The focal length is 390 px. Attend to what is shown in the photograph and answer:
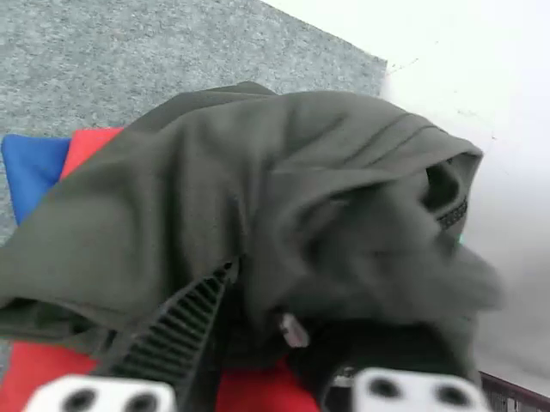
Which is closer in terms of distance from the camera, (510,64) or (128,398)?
(128,398)

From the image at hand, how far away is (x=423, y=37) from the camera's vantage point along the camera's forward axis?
0.999 feet

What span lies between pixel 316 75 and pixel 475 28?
0.487ft

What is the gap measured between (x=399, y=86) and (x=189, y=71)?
0.514 ft

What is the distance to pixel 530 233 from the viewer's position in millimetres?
297

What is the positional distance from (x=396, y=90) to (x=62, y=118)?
8.96 inches

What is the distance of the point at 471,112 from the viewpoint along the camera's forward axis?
29.9 centimetres

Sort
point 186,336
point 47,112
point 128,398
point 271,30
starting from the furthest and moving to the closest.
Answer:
point 271,30
point 47,112
point 186,336
point 128,398

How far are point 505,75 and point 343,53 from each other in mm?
131

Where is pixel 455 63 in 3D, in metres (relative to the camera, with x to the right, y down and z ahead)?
(0.143, -0.106, 0.303)

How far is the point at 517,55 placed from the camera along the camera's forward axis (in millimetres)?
310

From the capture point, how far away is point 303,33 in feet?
0.91

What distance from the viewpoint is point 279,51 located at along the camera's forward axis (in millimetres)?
268

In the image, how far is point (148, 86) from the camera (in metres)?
0.23

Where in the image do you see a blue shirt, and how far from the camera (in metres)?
[29,166], 0.176 metres

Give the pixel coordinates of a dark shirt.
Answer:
(241, 189)

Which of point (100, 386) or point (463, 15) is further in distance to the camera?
point (463, 15)

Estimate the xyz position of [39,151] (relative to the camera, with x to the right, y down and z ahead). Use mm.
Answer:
(-106, -23, 180)

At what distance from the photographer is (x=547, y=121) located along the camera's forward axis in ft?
0.94

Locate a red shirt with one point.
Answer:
(91, 145)
